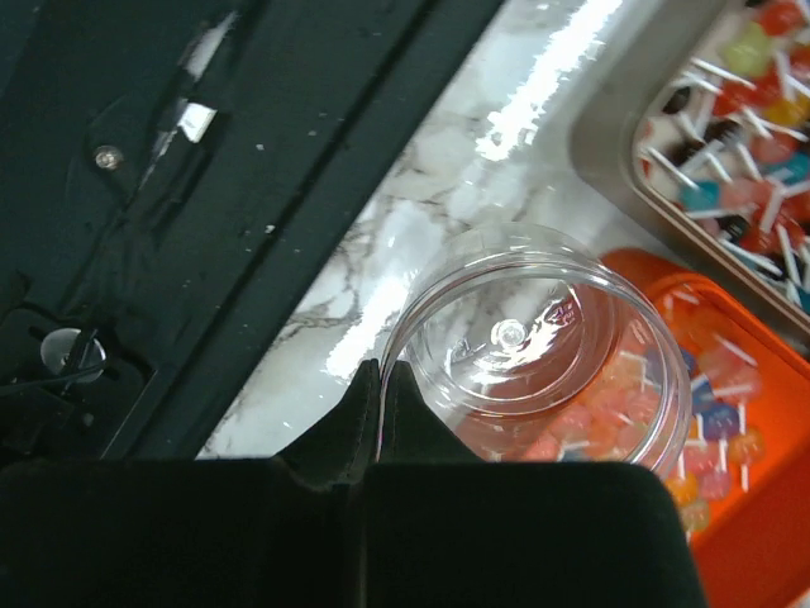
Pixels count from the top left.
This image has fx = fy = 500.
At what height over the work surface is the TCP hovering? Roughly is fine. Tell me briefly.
The tips are 104 millimetres up.

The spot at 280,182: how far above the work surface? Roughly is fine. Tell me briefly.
Its height is 0 millimetres.

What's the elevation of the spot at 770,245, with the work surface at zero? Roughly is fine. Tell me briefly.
It's 15 millimetres up.

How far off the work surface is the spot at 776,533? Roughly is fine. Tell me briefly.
It's 35 millimetres up.

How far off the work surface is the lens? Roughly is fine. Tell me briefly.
The camera is at 237 millimetres.

